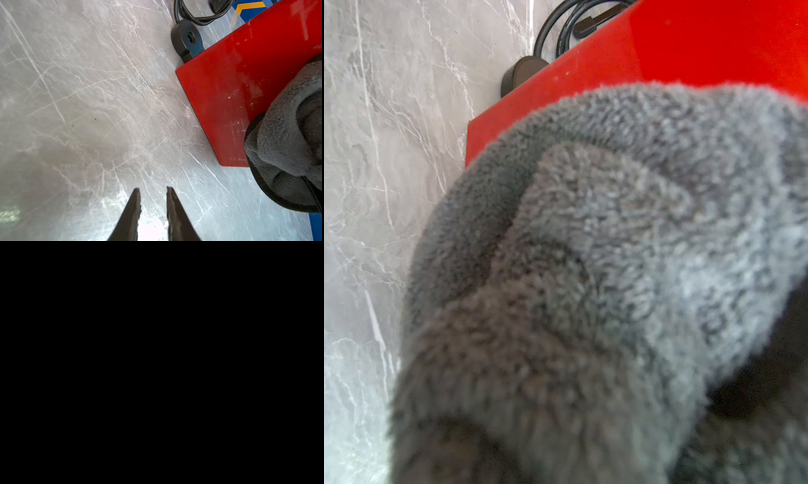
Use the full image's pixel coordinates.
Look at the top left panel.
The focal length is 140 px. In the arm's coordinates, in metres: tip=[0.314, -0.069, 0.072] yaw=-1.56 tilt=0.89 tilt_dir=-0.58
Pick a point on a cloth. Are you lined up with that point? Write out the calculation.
Cloth: pixel (310, 129)
Where the gripper would land if lowered straight down: (122, 181)
Offset right in the image ~ 0.106 m
Offset up in the image ~ 0.044 m
Image right, in the arm's axes = (cos(yaw), sin(yaw)) = (cos(-1.56), sin(-1.56)) = (0.011, -1.000)
Image up, in the arm's axes = (-sin(yaw), cos(yaw)) = (1.000, 0.011)
Move = offset right * image right + offset up * image up = 0.106 * (0.011, -1.000) + 0.044 * (1.000, 0.011) = (0.045, -0.106) m
Target = tip + move = (0.314, -0.069) + (0.045, -0.106) = (0.359, -0.175) m
Distance to move = sqrt(0.045**2 + (-0.106)**2) = 0.115 m
Lined up (within 0.02 m)? 0.115 >= 0.02, so no
